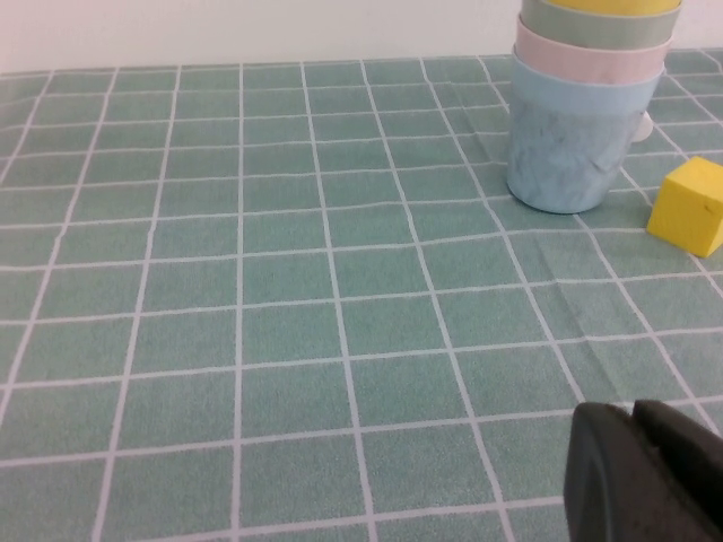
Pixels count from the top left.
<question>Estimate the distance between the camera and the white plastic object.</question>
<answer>18.9 inches.</answer>
